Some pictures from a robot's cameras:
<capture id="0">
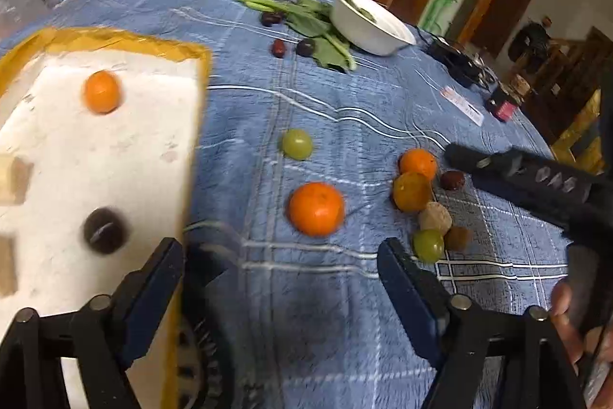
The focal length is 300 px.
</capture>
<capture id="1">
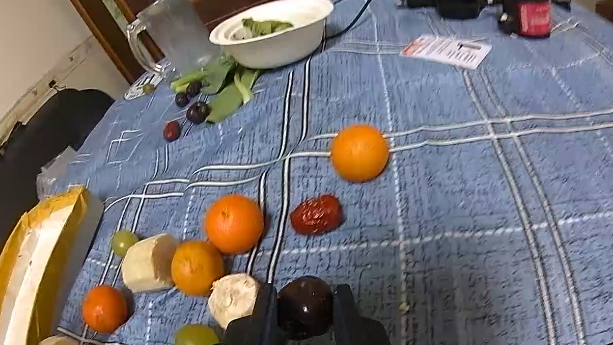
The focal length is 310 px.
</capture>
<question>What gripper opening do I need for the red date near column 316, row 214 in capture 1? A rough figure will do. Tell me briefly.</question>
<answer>roughly 2 centimeters</answer>
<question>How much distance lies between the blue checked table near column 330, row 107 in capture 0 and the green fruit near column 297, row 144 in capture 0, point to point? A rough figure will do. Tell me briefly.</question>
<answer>approx 8 centimeters</answer>
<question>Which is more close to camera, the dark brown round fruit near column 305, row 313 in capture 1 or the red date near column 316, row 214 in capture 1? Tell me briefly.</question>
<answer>That's the dark brown round fruit.</answer>
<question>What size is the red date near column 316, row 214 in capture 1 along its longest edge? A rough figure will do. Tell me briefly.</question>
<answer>Around 3 centimeters long.</answer>
